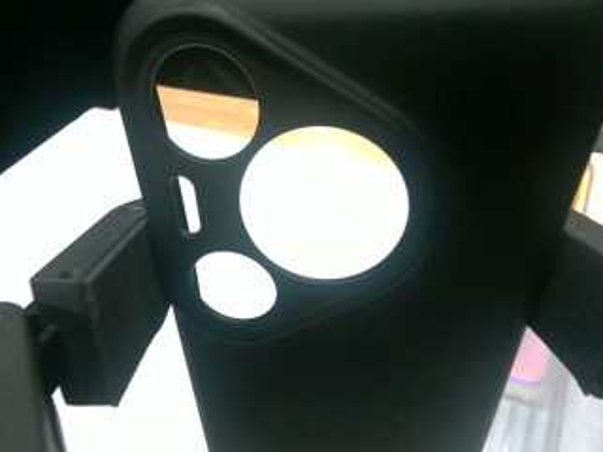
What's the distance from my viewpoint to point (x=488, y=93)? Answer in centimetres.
Point (x=488, y=93) lies at roughly 6.6 centimetres from the camera.
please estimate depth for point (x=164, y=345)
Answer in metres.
The z-distance from the camera to point (x=164, y=345) is 0.324 metres.
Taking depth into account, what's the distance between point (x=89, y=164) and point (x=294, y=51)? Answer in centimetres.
The real-world distance between point (x=89, y=164) and point (x=294, y=51) is approximately 52.8 centimetres.
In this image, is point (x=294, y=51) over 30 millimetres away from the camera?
yes
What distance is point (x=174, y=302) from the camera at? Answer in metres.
From the viewpoint of this photo, point (x=174, y=302) is 0.088 metres away.
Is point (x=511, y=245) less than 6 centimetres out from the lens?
no
